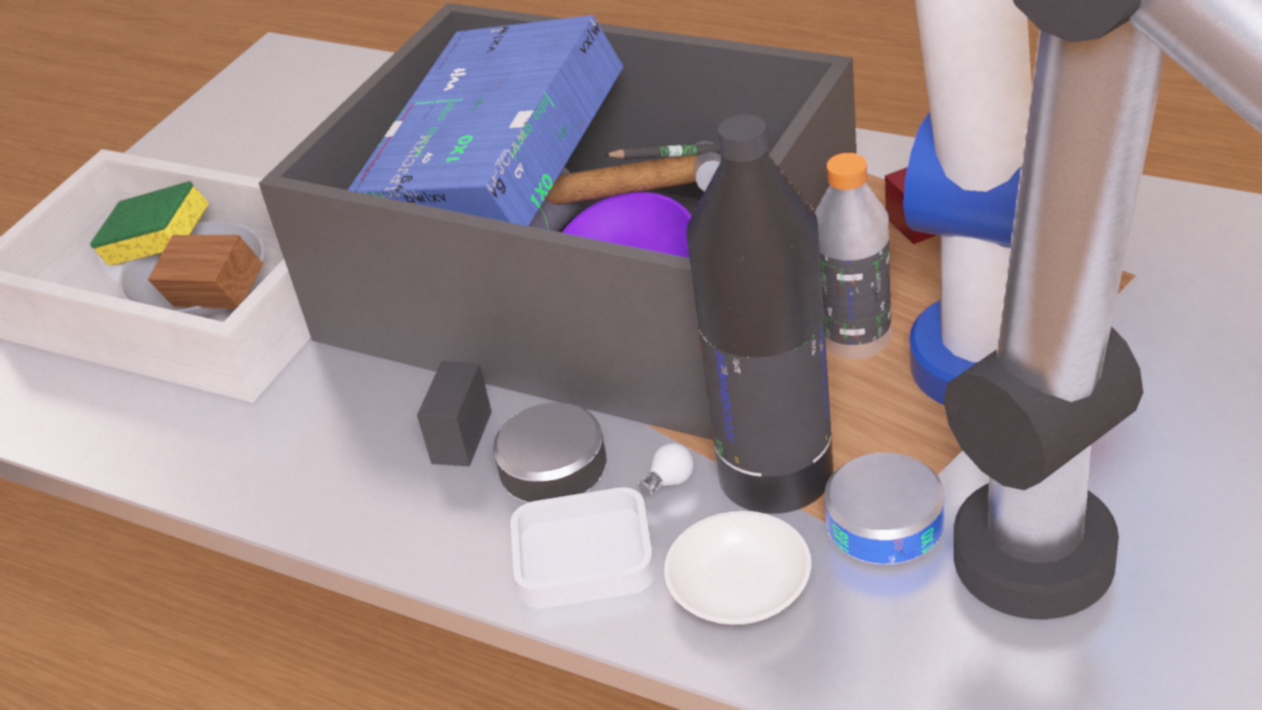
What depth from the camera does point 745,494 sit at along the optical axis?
118.1cm

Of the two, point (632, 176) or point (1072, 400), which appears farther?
point (632, 176)

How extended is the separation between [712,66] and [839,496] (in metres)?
0.434

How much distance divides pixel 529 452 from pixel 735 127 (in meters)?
0.330

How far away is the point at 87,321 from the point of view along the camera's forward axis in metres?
1.390

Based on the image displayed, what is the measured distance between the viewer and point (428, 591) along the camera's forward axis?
1.173 metres

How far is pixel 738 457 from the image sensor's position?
1.157m

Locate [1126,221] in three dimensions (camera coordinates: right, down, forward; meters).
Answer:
(0.275, -0.074, 0.887)

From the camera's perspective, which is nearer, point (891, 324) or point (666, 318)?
point (666, 318)

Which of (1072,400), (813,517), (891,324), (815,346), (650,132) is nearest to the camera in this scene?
(1072,400)

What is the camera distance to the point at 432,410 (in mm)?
1239

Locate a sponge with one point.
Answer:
(148, 223)

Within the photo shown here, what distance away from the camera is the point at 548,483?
1.203 m

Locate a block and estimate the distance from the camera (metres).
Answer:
(205, 271), 1.367 metres

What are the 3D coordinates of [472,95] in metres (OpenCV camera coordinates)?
(-0.132, -0.216, 1.332)

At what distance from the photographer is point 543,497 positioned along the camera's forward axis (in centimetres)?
121.3

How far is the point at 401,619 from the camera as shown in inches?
86.61

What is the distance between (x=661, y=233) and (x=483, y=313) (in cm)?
18.0

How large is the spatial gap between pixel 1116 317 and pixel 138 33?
9.344 ft
